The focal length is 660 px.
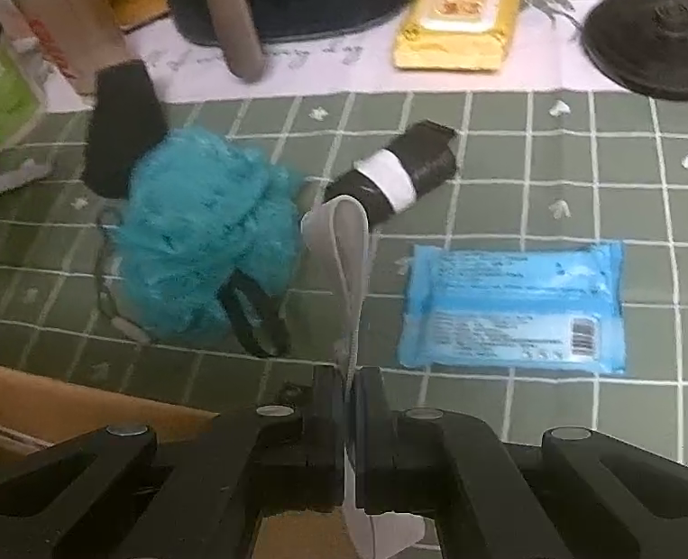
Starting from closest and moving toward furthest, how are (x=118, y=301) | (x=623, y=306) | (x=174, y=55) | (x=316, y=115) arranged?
(x=623, y=306)
(x=118, y=301)
(x=316, y=115)
(x=174, y=55)

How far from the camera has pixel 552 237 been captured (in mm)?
418

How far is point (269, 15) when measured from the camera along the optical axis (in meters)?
0.574

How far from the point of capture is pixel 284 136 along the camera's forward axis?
535mm

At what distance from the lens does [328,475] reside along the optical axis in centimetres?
9.8

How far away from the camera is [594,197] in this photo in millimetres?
428

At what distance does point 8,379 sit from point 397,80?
40.7 cm

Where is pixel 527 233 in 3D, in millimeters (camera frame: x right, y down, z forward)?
(118, -28, 424)

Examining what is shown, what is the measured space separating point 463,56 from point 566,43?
9.7 cm

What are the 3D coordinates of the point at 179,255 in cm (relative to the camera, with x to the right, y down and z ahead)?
(-9.3, -1.3, 37.7)

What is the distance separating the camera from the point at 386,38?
22.91 inches

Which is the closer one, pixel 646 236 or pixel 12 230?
pixel 646 236

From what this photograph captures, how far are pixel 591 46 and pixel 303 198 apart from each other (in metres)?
0.266

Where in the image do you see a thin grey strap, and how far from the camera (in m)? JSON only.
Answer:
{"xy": [347, 262], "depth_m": 0.145}

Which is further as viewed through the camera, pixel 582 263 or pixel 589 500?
pixel 582 263

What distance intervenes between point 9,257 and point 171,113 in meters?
0.197

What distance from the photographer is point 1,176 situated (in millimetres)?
579

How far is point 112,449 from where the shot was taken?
0.279ft
